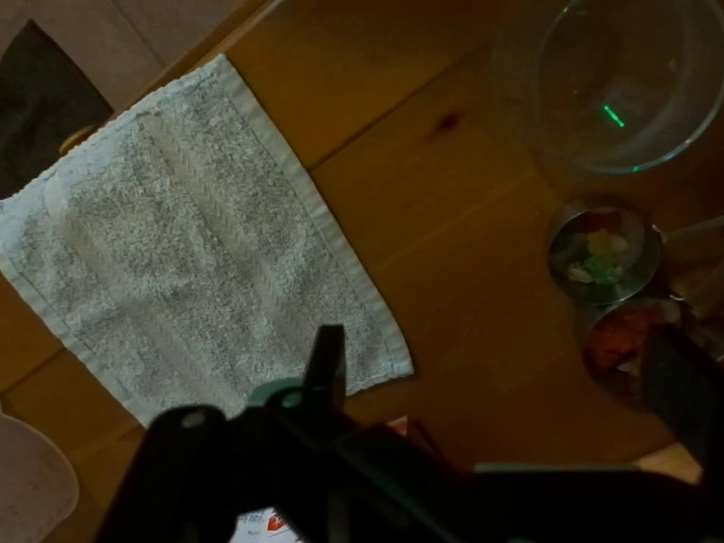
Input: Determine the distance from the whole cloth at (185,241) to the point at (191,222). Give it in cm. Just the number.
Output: 1.6
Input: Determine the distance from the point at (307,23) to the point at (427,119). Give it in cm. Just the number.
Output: 8.5
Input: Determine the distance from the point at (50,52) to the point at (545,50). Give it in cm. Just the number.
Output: 127.9
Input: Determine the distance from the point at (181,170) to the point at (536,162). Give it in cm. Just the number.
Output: 21.9
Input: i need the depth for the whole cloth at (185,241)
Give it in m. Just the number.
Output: 0.371
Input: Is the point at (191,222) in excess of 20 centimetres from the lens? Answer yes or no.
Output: Yes.
